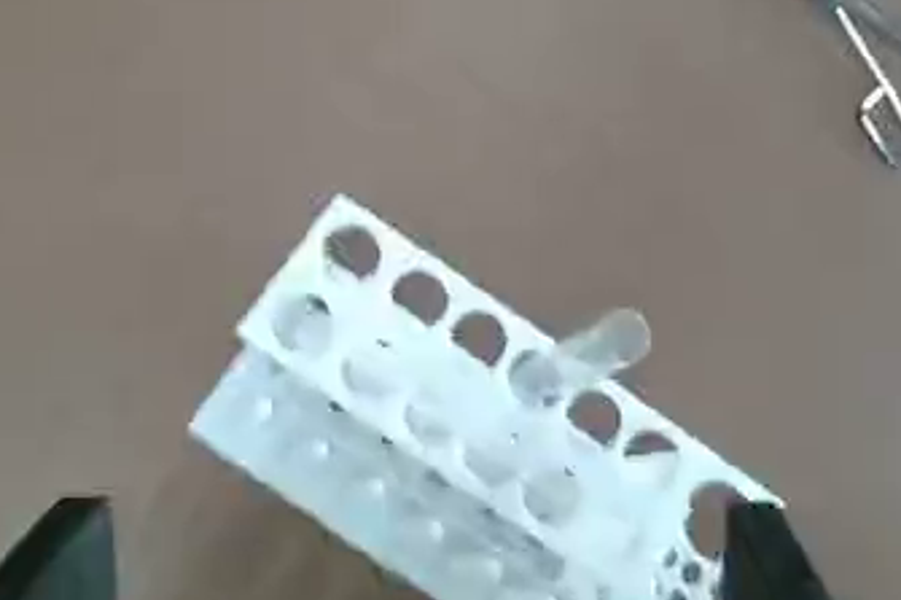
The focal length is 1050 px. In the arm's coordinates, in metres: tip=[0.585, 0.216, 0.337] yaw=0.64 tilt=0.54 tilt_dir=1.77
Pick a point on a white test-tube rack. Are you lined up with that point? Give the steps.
White test-tube rack: at (469, 447)
Where the gripper would land: (291, 551)
Offset right in the image ≈ 0.060 m
Offset up in the image ≈ 0.037 m
Image right, in the arm's axes = (cos(yaw), sin(yaw)) = (cos(0.64), sin(0.64)) = (0.802, 0.597)
Image up, in the arm's axes = (-sin(yaw), cos(yaw)) = (-0.597, 0.802)
Move = offset right × image right + offset up × image up = 0.060 × (0.802, 0.597) + 0.037 × (-0.597, 0.802) = (0.026, 0.065) m
Goal = tip + move = (0.585, 0.216) + (0.026, 0.065) = (0.611, 0.281) m
Length of the move = √(0.026² + 0.065²) = 0.070 m
Lined up (within 0.02 m)? 0.070 ≥ 0.02, so no
